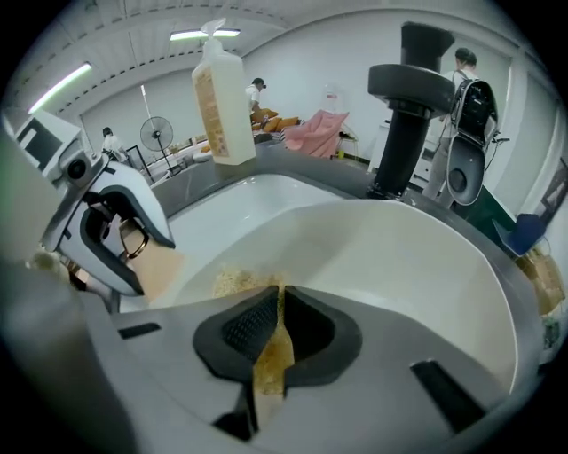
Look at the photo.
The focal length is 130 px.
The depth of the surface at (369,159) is 2.09m.
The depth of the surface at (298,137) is 1.76m.
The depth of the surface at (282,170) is 0.24m.
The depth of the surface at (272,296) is 0.09m.
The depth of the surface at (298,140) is 1.75m.
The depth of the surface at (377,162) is 1.64m.
